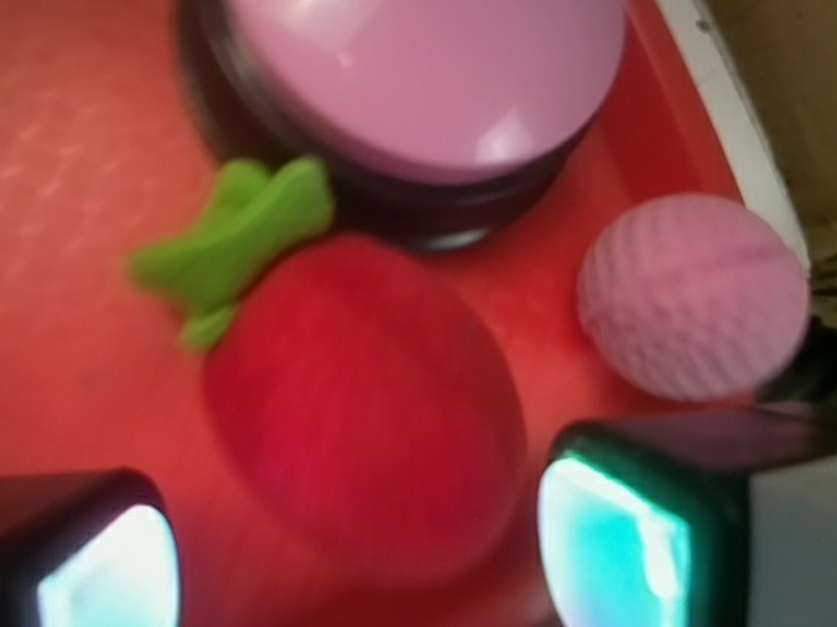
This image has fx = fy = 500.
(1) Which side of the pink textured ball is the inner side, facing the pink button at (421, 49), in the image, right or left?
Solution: left
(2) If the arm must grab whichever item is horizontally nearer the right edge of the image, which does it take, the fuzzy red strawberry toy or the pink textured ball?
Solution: the pink textured ball
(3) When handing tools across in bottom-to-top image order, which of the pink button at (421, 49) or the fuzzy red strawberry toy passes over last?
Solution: the pink button
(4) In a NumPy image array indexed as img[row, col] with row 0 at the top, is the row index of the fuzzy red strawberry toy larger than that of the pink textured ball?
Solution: yes
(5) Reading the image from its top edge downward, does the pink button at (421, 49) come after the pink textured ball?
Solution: no
